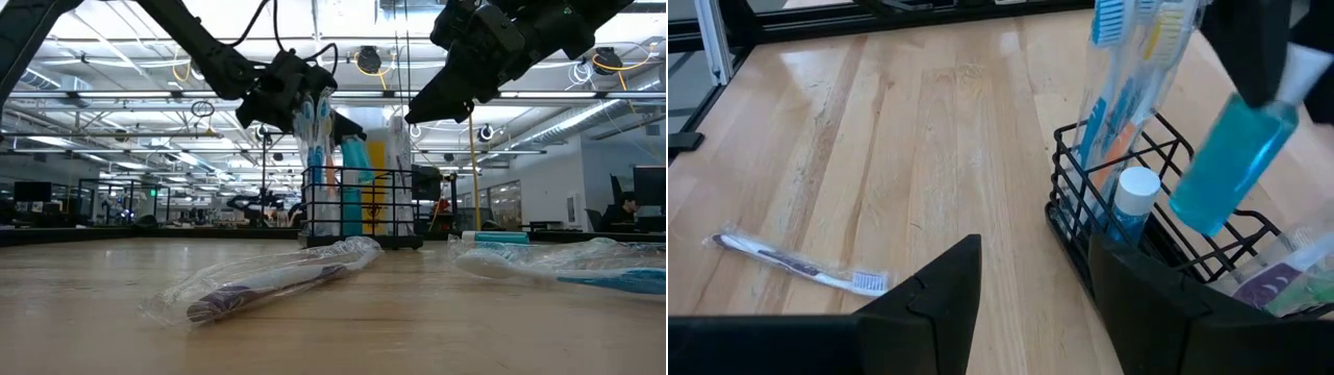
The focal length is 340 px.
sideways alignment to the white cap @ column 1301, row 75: Right 11.1 cm.
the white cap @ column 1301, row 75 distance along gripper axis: 4.9 cm.
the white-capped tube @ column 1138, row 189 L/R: Right.
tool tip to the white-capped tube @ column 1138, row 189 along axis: 8.3 cm.
